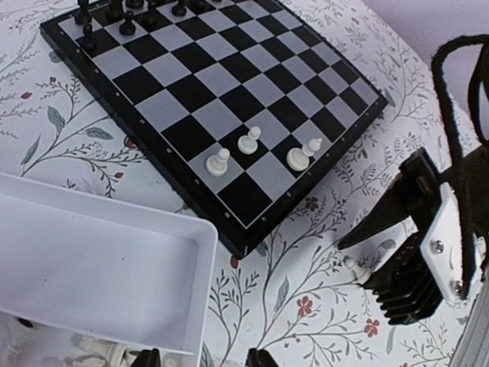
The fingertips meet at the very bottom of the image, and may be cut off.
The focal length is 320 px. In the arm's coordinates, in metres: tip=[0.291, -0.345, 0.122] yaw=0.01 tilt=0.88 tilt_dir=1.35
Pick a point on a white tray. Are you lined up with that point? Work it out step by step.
White tray: pixel (53, 256)
Where the gripper would land if lowered vertically: (165, 348)
Gap right in the image ≈ -0.074 m
Gap up in the image ≈ 0.055 m
Image right, in the arm's axes = (cos(yaw), sin(yaw)) = (cos(0.01), sin(0.01)) = (1.000, 0.010)
Image up, in the arm's axes = (-sin(yaw), cos(yaw)) = (-0.010, 1.000)
Move = gap right × image right + gap up × image up = -0.074 × (1.000, 0.010) + 0.055 × (-0.010, 1.000) = (-0.075, 0.054) m
Goal = tip + move = (0.291, -0.345) + (-0.075, 0.054) = (0.216, -0.291) m
Length of the move = √((-0.075)² + 0.054²) = 0.092 m
Lined up (within 0.02 m)? 0.092 ≥ 0.02, so no
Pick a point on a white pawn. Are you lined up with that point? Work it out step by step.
White pawn: pixel (247, 142)
Where the gripper would land if lowered vertically: (165, 348)
Gap right in the image ≈ 0.058 m
Gap up in the image ≈ 0.148 m
Image right, in the arm's axes = (cos(yaw), sin(yaw)) = (cos(0.01), sin(0.01)) = (1.000, 0.010)
Image up, in the arm's axes = (-sin(yaw), cos(yaw)) = (-0.010, 1.000)
Move = gap right × image right + gap up × image up = 0.058 × (1.000, 0.010) + 0.148 × (-0.010, 1.000) = (0.057, 0.149) m
Goal = tip + move = (0.291, -0.345) + (0.057, 0.149) = (0.348, -0.196) m
Length of the move = √(0.057² + 0.149²) = 0.160 m
Lined up (within 0.02 m)? 0.160 ≥ 0.02, so no
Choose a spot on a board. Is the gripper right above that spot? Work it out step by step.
Board: pixel (186, 84)
Where the gripper would land if lowered vertically: (165, 348)
Gap right in the image ≈ 0.010 m
Gap up in the image ≈ 0.204 m
Image right, in the arm's axes = (cos(yaw), sin(yaw)) = (cos(0.01), sin(0.01)) = (1.000, 0.010)
Image up, in the arm's axes = (-sin(yaw), cos(yaw)) = (-0.010, 1.000)
Move = gap right × image right + gap up × image up = 0.010 × (1.000, 0.010) + 0.204 × (-0.010, 1.000) = (0.008, 0.204) m
Goal = tip + move = (0.291, -0.345) + (0.008, 0.204) = (0.299, -0.141) m
Length of the move = √(0.008² + 0.204²) = 0.204 m
Lined up (within 0.02 m)? 0.204 ≥ 0.02, so no
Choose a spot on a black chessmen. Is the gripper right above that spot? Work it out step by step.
Black chessmen: pixel (83, 18)
Where the gripper would land if lowered vertically: (165, 348)
Gap right in the image ≈ -0.093 m
Gap up in the image ≈ 0.269 m
Image right, in the arm's axes = (cos(yaw), sin(yaw)) = (cos(0.01), sin(0.01)) = (1.000, 0.010)
Image up, in the arm's axes = (-sin(yaw), cos(yaw)) = (-0.010, 1.000)
Move = gap right × image right + gap up × image up = -0.093 × (1.000, 0.010) + 0.269 × (-0.010, 1.000) = (-0.096, 0.268) m
Goal = tip + move = (0.291, -0.345) + (-0.096, 0.268) = (0.195, -0.077) m
Length of the move = √((-0.096)² + 0.268²) = 0.285 m
Lined up (within 0.02 m)? 0.285 ≥ 0.02, so no
